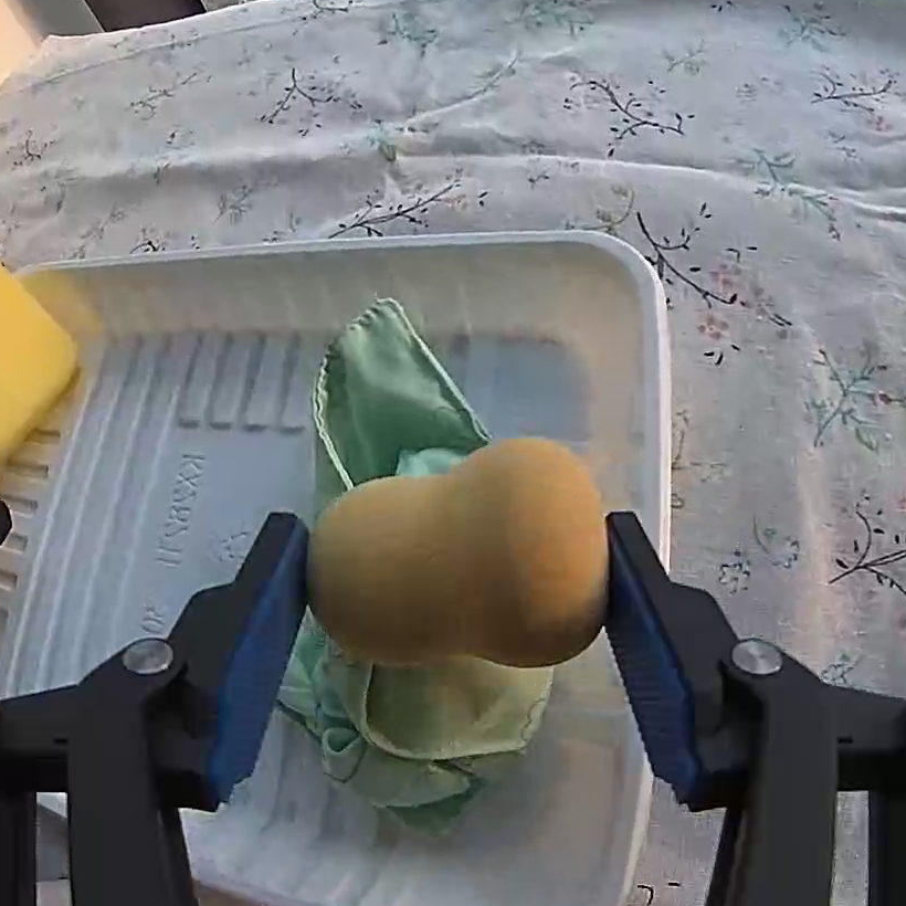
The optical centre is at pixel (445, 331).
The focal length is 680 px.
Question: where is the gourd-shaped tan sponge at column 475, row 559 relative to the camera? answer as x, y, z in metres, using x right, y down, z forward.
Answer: (0.004, 0.031, 0.100)

